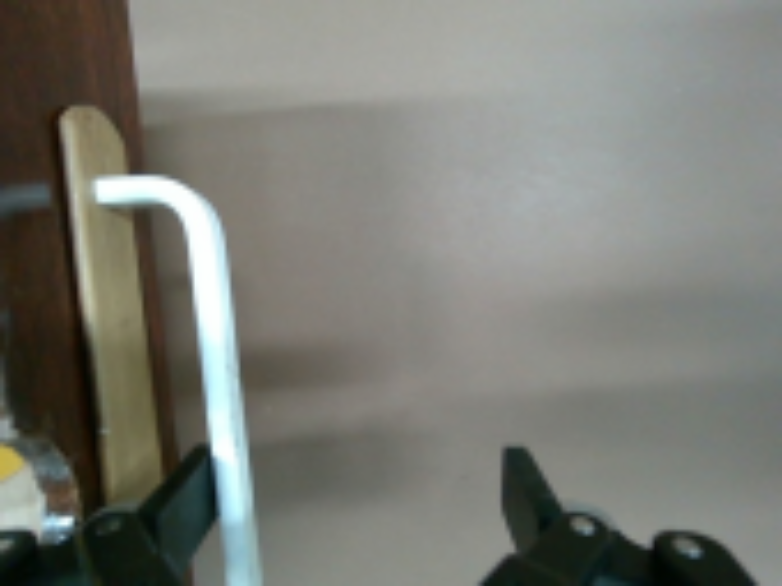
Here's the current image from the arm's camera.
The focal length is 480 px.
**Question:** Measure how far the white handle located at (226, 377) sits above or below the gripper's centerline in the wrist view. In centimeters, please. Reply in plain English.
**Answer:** You need 4.2 cm up.

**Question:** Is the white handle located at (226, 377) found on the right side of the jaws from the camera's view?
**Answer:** No

